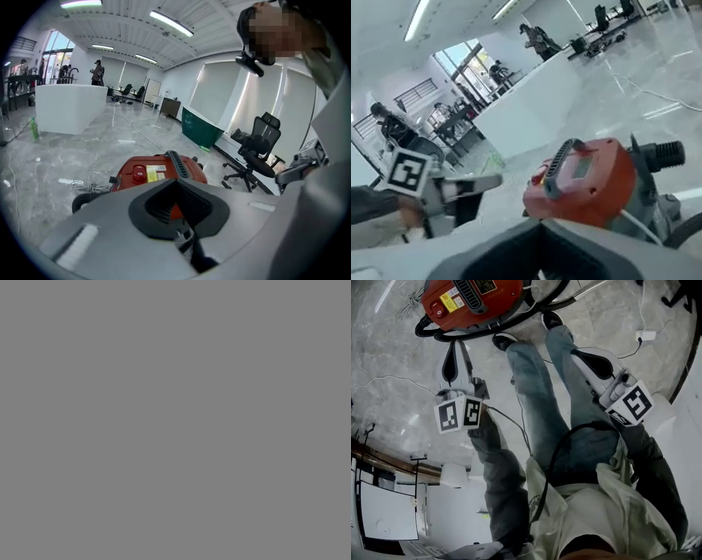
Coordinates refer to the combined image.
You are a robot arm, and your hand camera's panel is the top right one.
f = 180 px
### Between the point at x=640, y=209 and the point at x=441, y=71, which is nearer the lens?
Measured from the camera, the closer of the point at x=441, y=71 and the point at x=640, y=209 is the point at x=640, y=209.

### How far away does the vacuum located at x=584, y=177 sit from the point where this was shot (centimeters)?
The vacuum located at x=584, y=177 lies at roughly 32 centimeters from the camera.

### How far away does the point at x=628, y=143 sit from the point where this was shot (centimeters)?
Measured from the camera, the point at x=628, y=143 is 93 centimeters away.

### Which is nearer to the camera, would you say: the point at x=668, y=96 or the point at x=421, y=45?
Comparing the point at x=668, y=96 with the point at x=421, y=45, the nearer to the camera is the point at x=668, y=96.

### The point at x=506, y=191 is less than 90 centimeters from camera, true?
no

